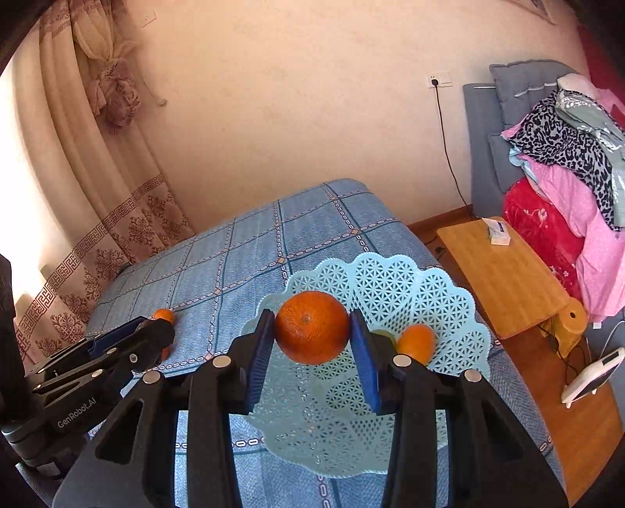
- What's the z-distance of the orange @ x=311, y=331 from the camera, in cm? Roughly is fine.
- 11cm
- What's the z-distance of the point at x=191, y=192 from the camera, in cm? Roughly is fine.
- 114cm
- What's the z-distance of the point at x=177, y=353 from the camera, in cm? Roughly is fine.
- 31cm
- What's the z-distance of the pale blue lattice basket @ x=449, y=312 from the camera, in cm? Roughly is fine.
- 20cm
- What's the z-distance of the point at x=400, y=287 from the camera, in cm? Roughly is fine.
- 24cm
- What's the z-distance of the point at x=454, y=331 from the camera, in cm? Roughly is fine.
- 18cm
